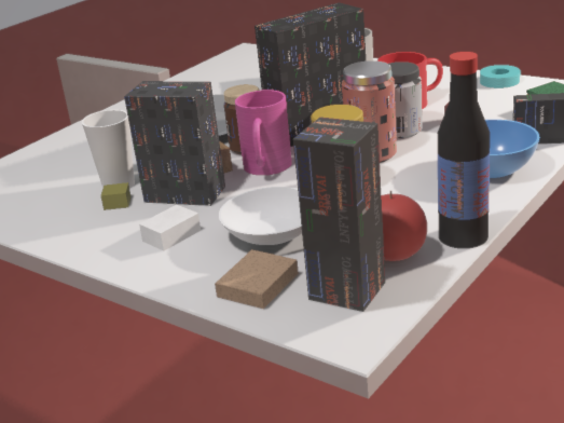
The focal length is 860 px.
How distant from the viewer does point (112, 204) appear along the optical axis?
4.007 feet

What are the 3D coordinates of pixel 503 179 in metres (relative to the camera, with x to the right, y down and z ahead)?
(0.305, -0.044, 1.191)

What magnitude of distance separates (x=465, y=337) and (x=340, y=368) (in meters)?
1.560

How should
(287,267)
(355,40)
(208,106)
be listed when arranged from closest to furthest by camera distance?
(287,267)
(208,106)
(355,40)

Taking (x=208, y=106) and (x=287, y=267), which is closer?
(x=287, y=267)

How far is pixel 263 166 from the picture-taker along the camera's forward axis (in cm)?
127.1

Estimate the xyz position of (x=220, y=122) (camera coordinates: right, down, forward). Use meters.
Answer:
(-0.106, -0.153, 1.475)

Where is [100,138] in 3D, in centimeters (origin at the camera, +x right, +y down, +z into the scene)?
(-26.0, -10.4, 122.4)

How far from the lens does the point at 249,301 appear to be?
0.969 meters

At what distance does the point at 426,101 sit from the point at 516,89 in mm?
165

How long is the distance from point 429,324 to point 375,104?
1.299ft

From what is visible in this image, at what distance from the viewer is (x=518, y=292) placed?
2.511 m

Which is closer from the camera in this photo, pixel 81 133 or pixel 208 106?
pixel 208 106

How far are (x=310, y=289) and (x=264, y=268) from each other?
6.9cm

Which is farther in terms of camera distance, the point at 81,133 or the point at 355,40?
the point at 81,133

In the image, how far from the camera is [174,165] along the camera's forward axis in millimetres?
1190

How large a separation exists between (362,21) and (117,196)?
477 mm

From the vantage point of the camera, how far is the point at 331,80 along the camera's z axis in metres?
1.359

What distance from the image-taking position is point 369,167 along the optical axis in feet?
2.933

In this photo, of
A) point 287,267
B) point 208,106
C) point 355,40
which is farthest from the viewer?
point 355,40

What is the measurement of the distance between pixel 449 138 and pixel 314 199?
18.9cm

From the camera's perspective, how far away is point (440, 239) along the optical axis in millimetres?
1058

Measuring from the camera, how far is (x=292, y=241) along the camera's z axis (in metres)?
1.095
